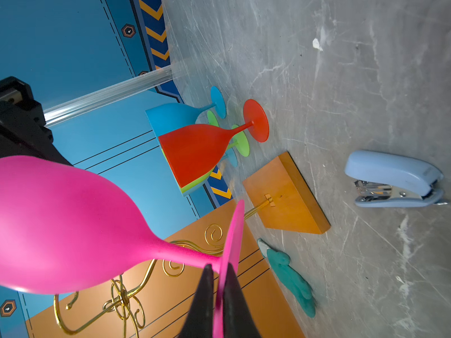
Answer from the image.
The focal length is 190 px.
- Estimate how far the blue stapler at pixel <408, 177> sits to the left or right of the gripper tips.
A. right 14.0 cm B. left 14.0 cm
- A
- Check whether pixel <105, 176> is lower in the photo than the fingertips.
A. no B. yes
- A
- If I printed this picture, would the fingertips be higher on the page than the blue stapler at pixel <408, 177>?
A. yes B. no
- B
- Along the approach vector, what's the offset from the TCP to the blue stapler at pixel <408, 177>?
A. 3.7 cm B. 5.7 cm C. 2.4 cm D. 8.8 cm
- B
